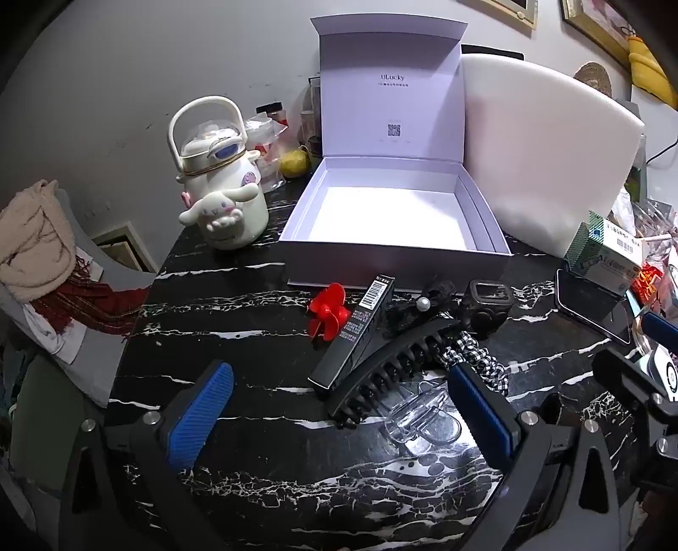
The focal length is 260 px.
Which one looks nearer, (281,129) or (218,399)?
(218,399)

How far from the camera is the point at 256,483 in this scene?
14.6 centimetres

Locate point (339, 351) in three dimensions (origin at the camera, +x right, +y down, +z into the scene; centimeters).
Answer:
(0.1, 4.9, 19.3)

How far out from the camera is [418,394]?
187mm

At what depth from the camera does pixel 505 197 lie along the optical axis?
0.964 ft

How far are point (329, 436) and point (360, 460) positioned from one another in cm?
3.0

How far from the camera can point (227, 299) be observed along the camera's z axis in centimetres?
27.2

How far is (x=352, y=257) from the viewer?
0.238m

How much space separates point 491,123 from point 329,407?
38.5cm

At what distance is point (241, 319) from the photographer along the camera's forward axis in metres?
0.252

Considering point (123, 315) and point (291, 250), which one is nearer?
point (291, 250)

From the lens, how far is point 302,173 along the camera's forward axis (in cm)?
44.9

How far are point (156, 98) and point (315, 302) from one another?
2.256ft

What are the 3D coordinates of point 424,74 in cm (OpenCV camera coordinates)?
(13.1, -32.1, 27.9)

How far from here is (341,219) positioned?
34.9 centimetres

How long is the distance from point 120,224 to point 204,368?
2.763 feet

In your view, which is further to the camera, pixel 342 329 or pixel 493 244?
pixel 493 244
